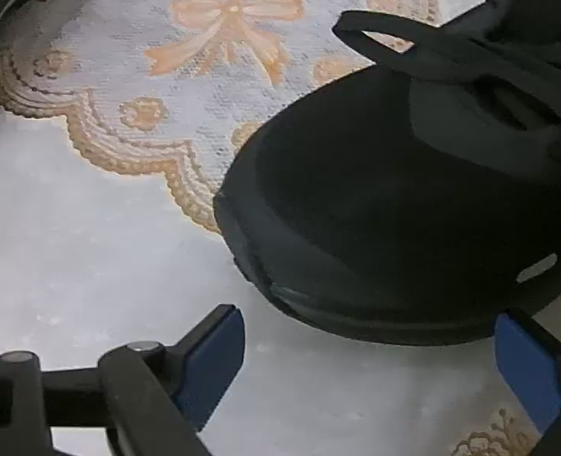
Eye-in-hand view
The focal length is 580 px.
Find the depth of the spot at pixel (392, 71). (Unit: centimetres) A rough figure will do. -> I'd estimate 19 cm.
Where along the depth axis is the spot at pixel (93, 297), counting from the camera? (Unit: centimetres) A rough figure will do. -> Close to 21 cm.
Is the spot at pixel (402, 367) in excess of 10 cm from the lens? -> yes
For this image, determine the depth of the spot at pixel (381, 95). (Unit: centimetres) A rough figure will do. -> Around 19 cm.
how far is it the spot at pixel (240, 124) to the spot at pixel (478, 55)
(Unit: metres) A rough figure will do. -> The distance is about 0.11 m.
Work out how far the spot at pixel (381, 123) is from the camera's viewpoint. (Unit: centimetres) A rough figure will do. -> About 18 cm from the camera.
